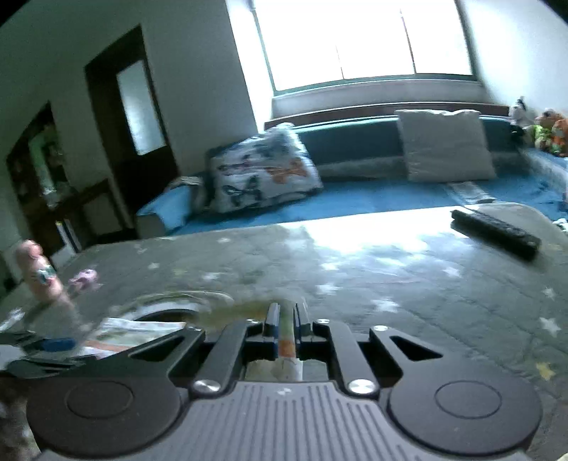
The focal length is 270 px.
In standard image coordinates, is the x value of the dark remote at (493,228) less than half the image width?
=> no
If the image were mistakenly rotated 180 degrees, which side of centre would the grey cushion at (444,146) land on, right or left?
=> left
